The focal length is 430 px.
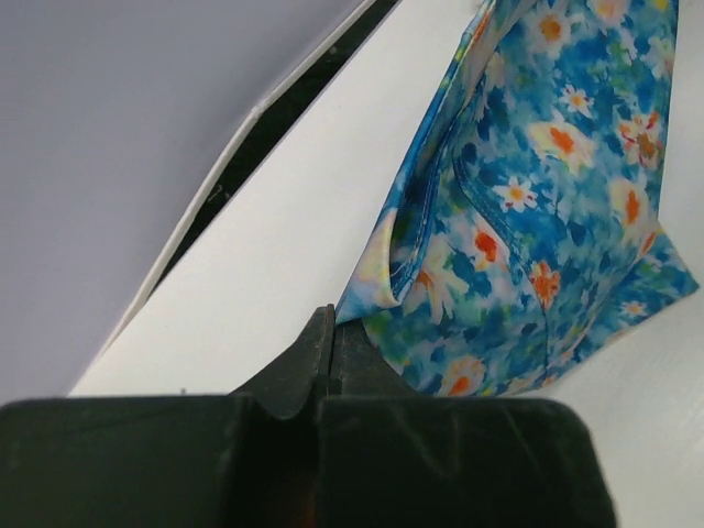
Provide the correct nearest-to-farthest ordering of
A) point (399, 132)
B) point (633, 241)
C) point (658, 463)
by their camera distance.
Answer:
point (633, 241) → point (658, 463) → point (399, 132)

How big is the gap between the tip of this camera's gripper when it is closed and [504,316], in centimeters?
8.4

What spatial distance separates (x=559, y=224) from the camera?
209 mm

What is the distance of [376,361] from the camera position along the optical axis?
0.095 m

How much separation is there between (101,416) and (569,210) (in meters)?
0.223

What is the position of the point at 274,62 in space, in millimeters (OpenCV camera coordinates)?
(-106, -273, 561)

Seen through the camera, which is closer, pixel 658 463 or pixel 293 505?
pixel 293 505

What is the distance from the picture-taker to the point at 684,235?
379 mm

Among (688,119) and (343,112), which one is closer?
(688,119)

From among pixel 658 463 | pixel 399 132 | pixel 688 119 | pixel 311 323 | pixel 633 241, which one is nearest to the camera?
pixel 311 323

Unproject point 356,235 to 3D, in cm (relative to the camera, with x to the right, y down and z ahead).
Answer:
(0.2, -3.9, 48.8)

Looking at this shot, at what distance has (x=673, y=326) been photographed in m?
0.359

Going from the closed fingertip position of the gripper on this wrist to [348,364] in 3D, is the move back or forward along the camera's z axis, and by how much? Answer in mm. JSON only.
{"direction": "back", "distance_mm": 56}

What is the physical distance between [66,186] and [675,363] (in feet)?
1.916

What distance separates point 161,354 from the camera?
52.1 cm

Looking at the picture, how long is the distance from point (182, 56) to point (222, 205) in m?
0.189

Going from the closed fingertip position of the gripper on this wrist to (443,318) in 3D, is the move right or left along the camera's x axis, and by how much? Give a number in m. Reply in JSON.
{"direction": "right", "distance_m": 0.041}

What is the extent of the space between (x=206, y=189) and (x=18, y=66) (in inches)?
9.82

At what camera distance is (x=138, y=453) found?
0.102ft

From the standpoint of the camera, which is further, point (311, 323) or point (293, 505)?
point (311, 323)

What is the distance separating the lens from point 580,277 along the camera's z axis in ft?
0.726

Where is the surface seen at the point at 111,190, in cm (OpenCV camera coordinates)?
(-27.0, -8.8, 47.3)

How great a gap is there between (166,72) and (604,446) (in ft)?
1.788

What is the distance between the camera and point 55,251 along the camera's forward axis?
456mm

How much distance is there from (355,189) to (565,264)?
1.077ft

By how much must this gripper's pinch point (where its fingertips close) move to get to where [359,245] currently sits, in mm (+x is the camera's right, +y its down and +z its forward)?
(10, -43, 333)

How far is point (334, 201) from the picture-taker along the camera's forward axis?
51.4 centimetres
